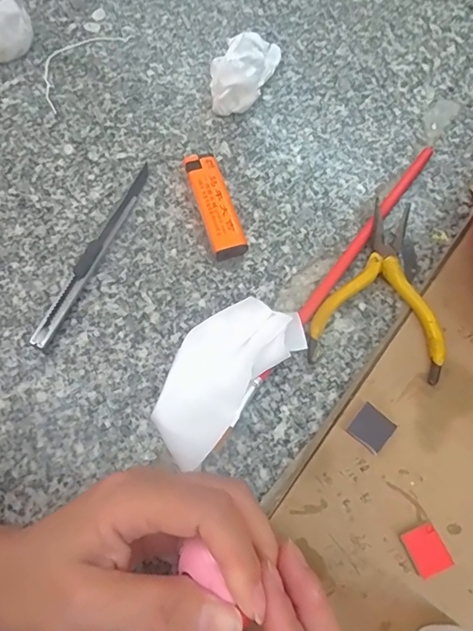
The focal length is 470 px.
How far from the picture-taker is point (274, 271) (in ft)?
1.030

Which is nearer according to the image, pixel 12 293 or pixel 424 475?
pixel 424 475

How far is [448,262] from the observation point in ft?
1.012

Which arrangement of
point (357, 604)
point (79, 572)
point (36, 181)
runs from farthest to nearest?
point (36, 181) → point (357, 604) → point (79, 572)

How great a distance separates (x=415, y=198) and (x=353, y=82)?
4.53 inches

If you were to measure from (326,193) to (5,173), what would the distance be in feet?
0.768

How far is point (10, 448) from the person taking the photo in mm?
266

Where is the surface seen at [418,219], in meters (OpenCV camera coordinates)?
(0.127, -0.067, 0.330)

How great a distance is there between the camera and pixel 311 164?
0.347 metres

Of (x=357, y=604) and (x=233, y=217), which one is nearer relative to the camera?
(x=357, y=604)

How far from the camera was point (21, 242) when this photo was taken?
1.044ft

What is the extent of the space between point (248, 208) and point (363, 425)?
16.6 cm

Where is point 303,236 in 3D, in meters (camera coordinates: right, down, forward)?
(0.046, -0.054, 0.324)

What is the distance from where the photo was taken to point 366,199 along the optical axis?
33.6cm

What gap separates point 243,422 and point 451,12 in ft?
1.288

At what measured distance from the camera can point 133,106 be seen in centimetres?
36.7

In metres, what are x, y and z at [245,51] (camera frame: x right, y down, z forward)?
(0.007, -0.194, 0.348)

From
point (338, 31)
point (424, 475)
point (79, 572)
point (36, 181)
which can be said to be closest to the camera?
point (79, 572)

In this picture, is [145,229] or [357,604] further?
[145,229]

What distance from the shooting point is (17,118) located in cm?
36.0

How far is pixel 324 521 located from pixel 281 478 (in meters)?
0.031

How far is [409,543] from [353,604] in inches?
1.66

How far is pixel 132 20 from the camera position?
0.401 meters
